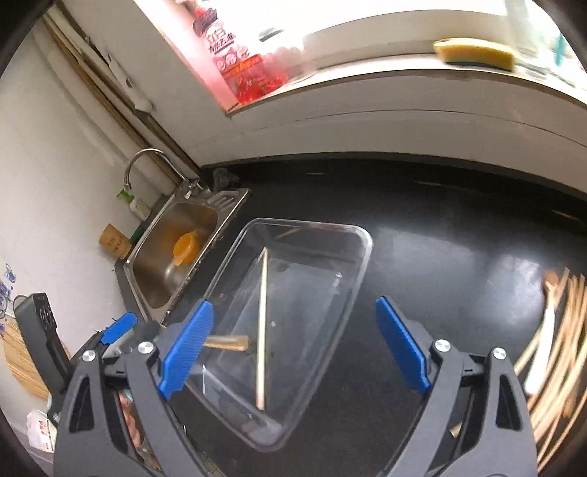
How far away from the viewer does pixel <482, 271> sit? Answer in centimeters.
19.0
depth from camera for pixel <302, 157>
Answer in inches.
16.3
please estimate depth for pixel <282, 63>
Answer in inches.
11.8
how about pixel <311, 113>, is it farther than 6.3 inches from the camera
Yep.
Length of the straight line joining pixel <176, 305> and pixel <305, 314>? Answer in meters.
0.290
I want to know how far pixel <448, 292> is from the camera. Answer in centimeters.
20.3
